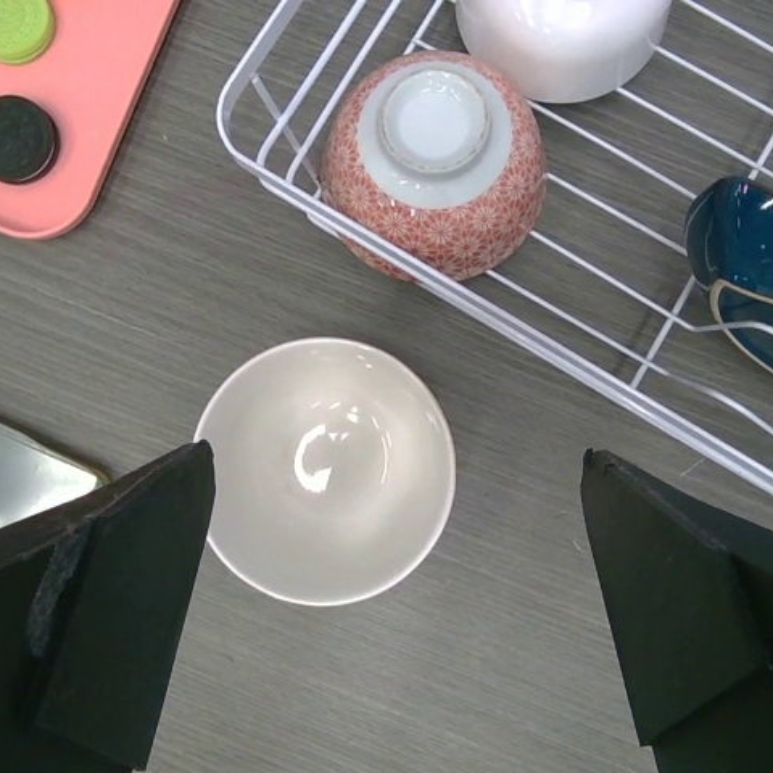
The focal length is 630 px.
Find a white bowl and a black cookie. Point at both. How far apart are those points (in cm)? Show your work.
White bowl: pixel (327, 435), depth: about 33.0 cm
Black cookie: pixel (12, 136), depth: about 33.6 cm
Gap in the image plane: about 23.5 cm
Depth gap = 33.6 - 33.0 = 0.6 cm
Distance = sqrt(gap in the image plane^2 + depth gap^2) = sqrt(23.5^2 + 0.6^2) = 23.5 cm
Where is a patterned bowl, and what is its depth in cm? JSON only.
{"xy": [434, 161], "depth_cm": 27.3}
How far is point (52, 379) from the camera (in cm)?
34.0
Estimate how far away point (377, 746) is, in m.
0.328
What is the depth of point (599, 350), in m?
0.342
